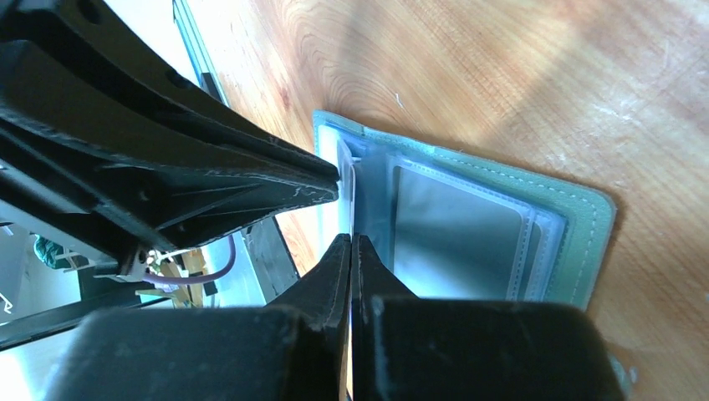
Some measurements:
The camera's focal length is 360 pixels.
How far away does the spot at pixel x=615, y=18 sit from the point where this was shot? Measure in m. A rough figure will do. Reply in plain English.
The distance from the camera to the spot at pixel x=615, y=18 is 0.08 m.
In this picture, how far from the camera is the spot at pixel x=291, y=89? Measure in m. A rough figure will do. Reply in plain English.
The estimated depth of the spot at pixel x=291, y=89 from the camera is 0.24 m.
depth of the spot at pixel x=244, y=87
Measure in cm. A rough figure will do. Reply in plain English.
From where the picture was taken, the spot at pixel x=244, y=87 is about 33 cm away.
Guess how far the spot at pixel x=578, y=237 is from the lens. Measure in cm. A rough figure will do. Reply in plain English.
In camera coordinates, the spot at pixel x=578, y=237 has a depth of 9 cm.
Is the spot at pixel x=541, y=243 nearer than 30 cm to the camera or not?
yes
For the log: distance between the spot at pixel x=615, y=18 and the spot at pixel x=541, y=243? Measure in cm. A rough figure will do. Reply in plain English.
As the crow flies, the spot at pixel x=615, y=18 to the spot at pixel x=541, y=243 is 6 cm.
